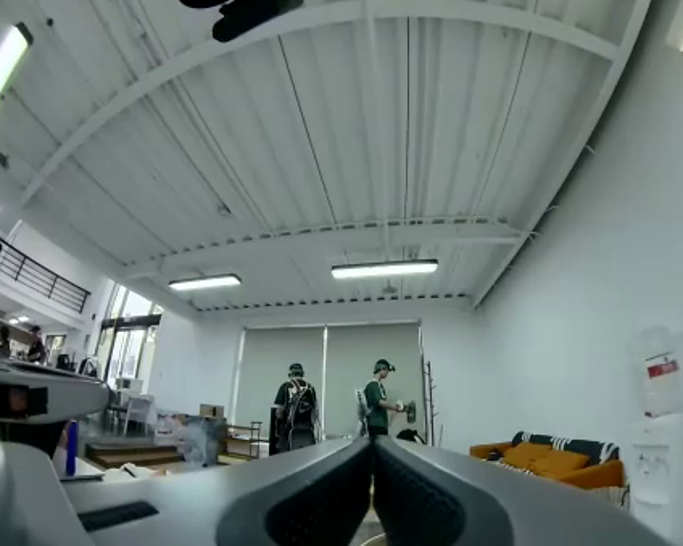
camera depth of pixel 395,263 - 2.67 meters.
camera depth of pixel 206,131 - 1.79 meters.
camera depth of pixel 414,427 - 3.32 meters.
camera depth of pixel 331,356 - 4.35 meters.
camera depth of pixel 198,368 - 4.57 meters.
